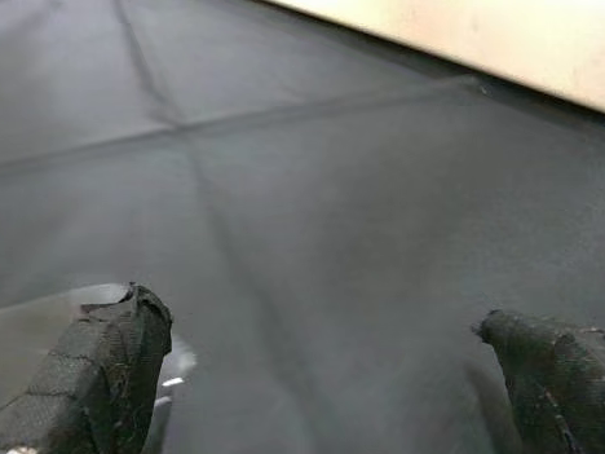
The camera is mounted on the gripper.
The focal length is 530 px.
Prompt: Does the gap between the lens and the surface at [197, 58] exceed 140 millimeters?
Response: Yep

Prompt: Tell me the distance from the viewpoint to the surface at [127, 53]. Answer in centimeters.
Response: 29.7 centimeters

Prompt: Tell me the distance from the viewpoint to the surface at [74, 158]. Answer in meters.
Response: 0.228 meters

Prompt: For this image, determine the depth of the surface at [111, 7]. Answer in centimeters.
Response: 35.3 centimeters

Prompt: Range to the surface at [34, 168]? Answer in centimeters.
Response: 22.5 centimeters

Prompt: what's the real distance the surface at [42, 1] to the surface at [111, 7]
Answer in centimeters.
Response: 6.0 centimeters

